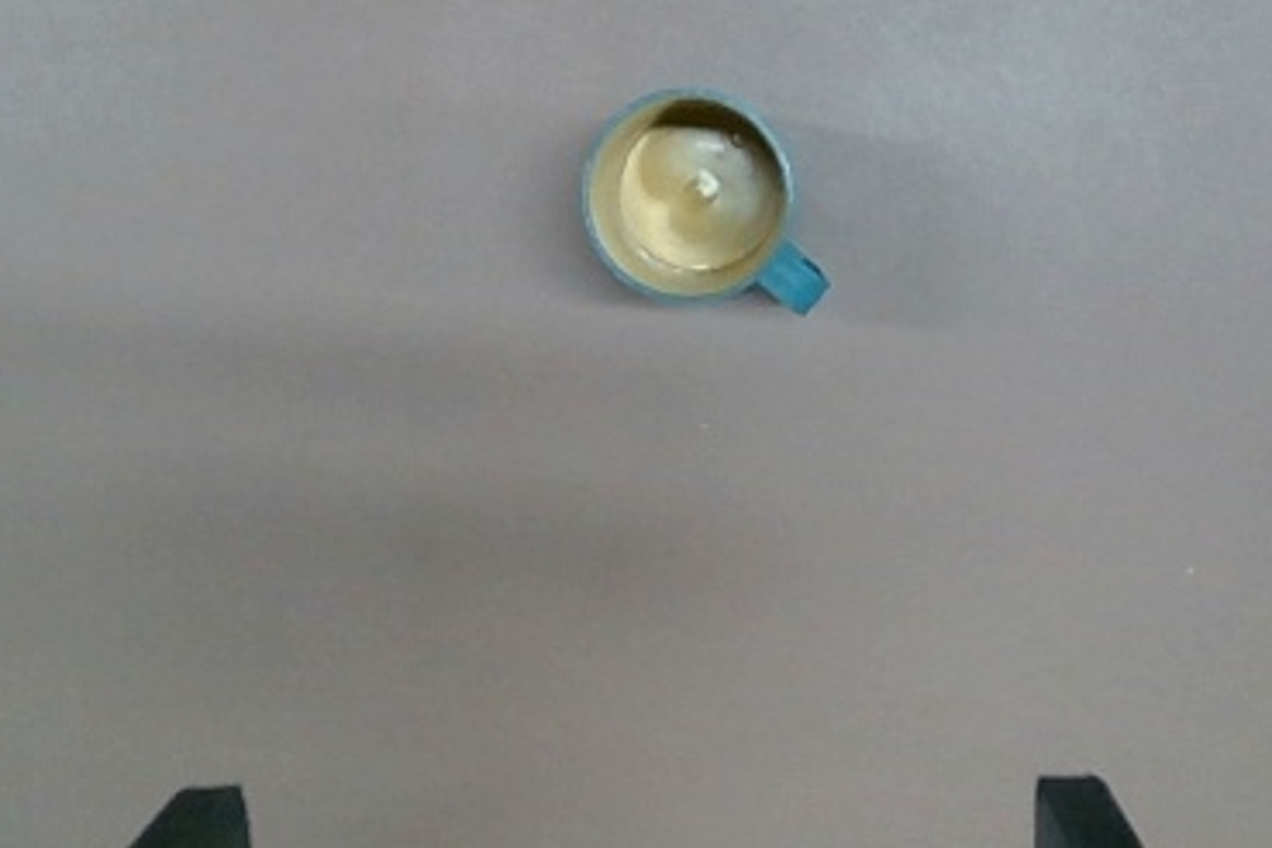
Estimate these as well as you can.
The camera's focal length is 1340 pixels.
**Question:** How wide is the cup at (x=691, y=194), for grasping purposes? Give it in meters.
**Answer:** 0.091 m

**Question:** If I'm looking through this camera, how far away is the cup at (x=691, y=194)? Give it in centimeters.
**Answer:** 59.6 cm

